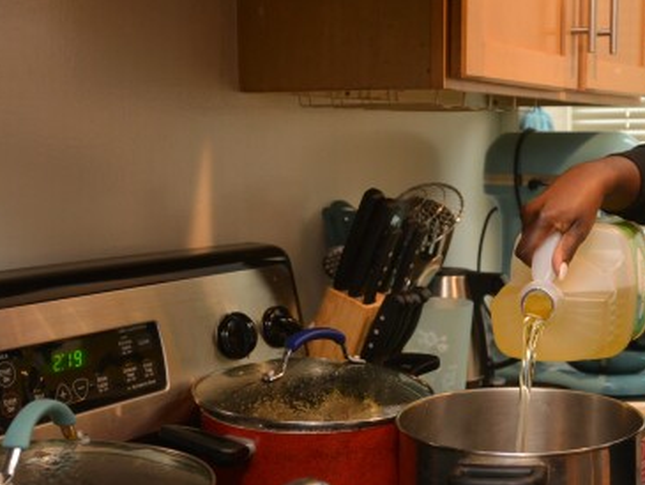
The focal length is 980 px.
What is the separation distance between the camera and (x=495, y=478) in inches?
30.5

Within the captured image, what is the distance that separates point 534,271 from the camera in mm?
1093

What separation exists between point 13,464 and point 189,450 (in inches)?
8.1

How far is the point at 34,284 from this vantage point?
1.03 m

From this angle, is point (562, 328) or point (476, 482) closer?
point (476, 482)

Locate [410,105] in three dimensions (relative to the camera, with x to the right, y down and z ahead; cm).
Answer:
(16, -24, 170)

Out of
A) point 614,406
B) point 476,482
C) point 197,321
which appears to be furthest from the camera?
point 197,321

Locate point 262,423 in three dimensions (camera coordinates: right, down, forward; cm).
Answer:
(-5, 17, 93)

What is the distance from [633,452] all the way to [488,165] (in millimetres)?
1216

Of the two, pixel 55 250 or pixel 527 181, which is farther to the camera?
pixel 527 181

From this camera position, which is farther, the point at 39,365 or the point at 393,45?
the point at 393,45

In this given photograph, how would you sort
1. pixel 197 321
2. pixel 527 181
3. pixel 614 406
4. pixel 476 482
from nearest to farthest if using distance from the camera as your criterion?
pixel 476 482 < pixel 614 406 < pixel 197 321 < pixel 527 181

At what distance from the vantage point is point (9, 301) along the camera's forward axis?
994 mm

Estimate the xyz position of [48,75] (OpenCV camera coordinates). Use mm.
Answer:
(-305, -188, 1174)

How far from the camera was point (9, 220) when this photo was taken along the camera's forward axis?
114cm

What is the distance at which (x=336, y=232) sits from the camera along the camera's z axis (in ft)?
5.00

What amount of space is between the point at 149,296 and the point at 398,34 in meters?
0.45

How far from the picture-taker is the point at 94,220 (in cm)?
123

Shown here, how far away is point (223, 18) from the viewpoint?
138 centimetres

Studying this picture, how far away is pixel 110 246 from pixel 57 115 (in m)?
0.17

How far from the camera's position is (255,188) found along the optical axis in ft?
4.74

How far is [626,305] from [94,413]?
73 centimetres

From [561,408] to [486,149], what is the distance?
109 cm
